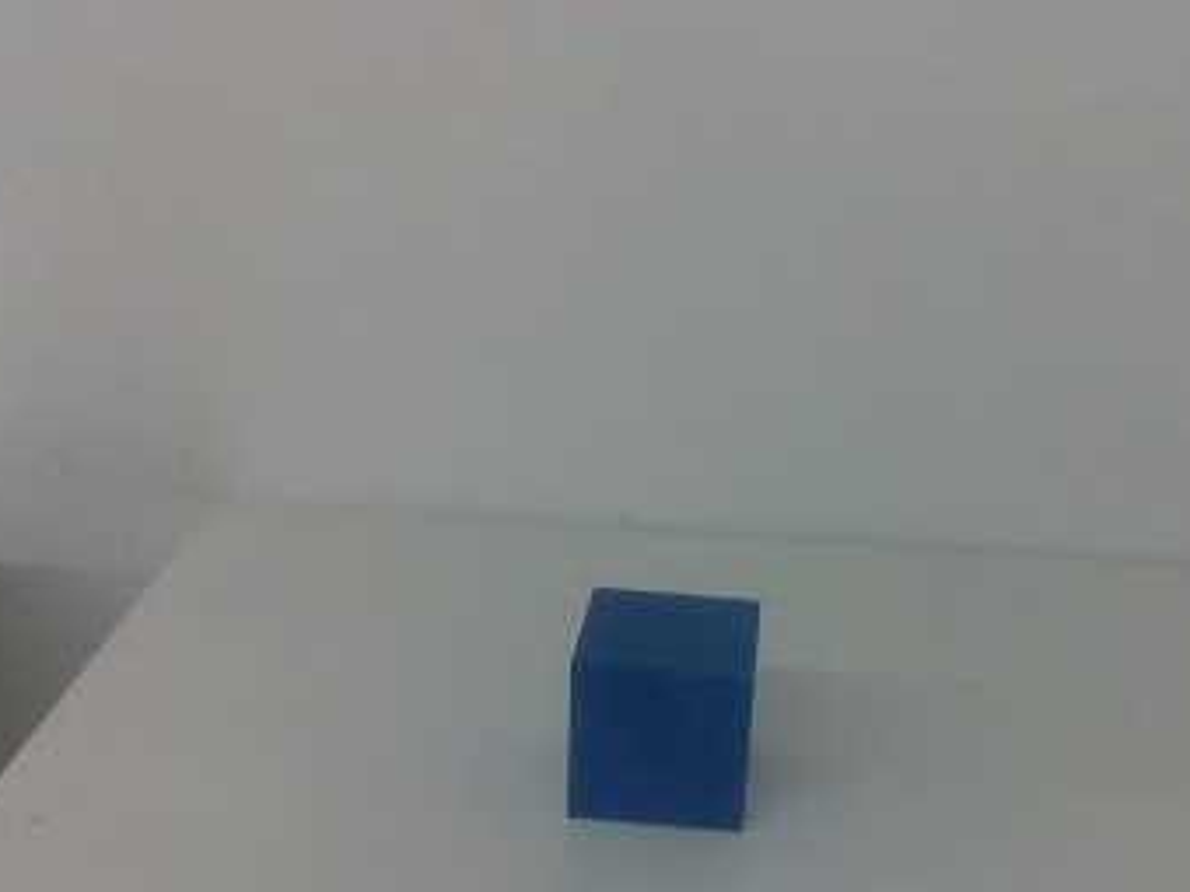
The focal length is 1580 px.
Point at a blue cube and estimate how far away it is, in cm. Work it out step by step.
Pixel: (666, 711)
Edges: (652, 822), (670, 592)
Span in pixels = √((670 − 652)² + (822 − 592)²) = 231 px
Real span ≈ 6.8 cm
Distance = focal length × real span ÷ span in pixels = 1580 × 6.8 ÷ 231 = 46.5 cm
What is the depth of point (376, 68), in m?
0.568
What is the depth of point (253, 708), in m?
0.509
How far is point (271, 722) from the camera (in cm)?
50.1
